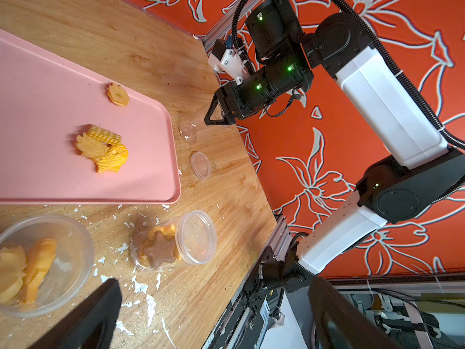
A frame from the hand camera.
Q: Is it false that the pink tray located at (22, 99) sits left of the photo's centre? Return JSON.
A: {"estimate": "no"}
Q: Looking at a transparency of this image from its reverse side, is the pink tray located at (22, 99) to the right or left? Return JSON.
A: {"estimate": "right"}
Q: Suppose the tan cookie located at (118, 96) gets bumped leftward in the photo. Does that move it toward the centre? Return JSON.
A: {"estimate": "no"}
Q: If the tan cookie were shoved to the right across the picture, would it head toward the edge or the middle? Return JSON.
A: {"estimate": "the middle"}
